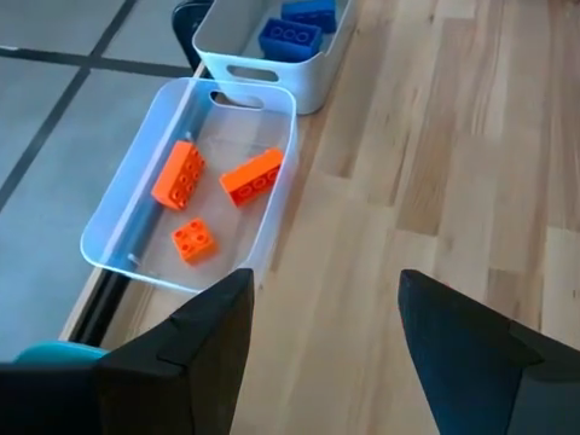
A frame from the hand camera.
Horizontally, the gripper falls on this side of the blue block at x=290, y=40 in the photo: right
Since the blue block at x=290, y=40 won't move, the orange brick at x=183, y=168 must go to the right in the image to meet it.
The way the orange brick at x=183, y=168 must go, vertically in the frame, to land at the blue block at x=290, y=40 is up.
